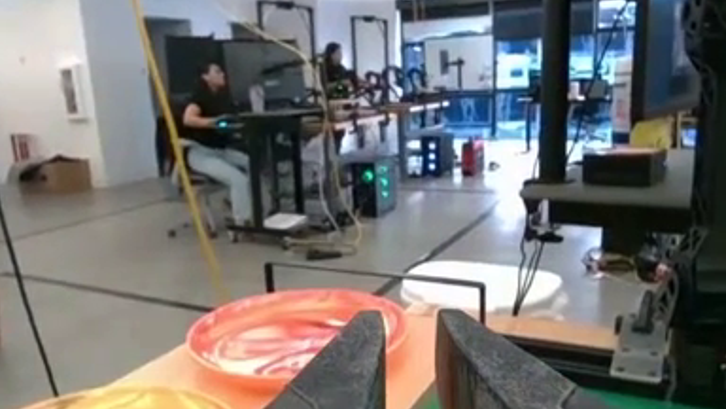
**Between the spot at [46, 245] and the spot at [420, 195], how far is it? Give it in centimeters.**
300.2 centimeters

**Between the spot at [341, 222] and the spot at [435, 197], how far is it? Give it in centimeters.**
101.7 centimeters

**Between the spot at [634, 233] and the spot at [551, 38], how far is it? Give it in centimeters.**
35.2 centimeters

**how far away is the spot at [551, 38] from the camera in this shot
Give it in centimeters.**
104.8 centimeters

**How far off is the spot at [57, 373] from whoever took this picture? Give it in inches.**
99.6 inches

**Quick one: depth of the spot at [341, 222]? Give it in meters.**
4.608 meters

